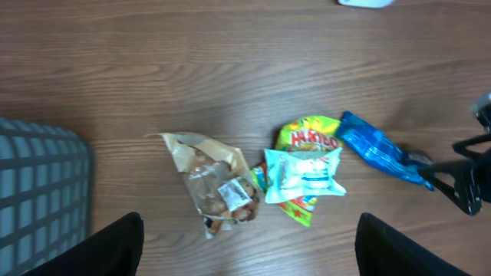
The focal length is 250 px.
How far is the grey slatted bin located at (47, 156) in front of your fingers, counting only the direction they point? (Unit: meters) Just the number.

0.171

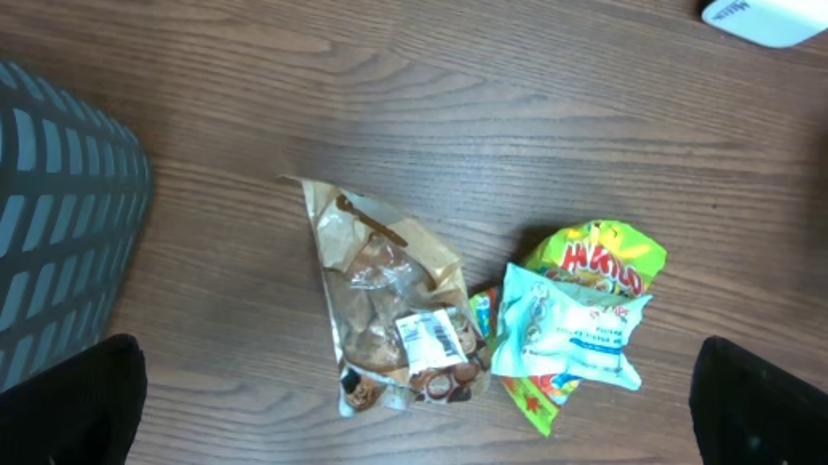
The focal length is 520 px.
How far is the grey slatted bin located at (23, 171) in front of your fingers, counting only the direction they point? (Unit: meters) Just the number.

0.118

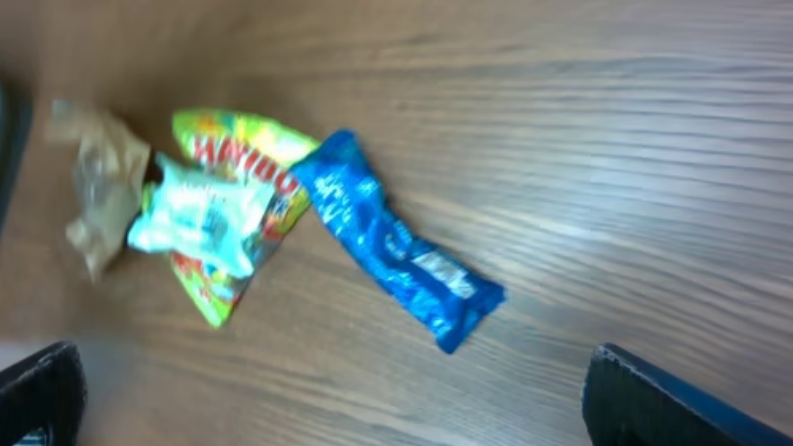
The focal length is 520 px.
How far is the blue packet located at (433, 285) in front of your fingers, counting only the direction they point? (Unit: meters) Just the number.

0.220

